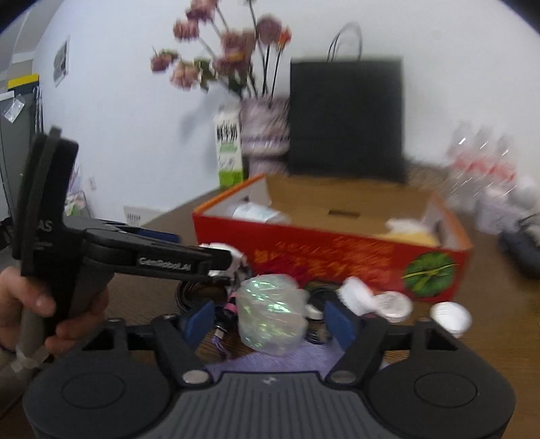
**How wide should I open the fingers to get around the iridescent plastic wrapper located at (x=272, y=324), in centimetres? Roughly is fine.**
Close to 5 cm.

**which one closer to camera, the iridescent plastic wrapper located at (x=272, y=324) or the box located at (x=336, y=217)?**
Should be the iridescent plastic wrapper.

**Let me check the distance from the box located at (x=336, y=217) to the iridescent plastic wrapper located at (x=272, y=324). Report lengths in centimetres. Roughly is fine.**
My estimate is 32 cm.

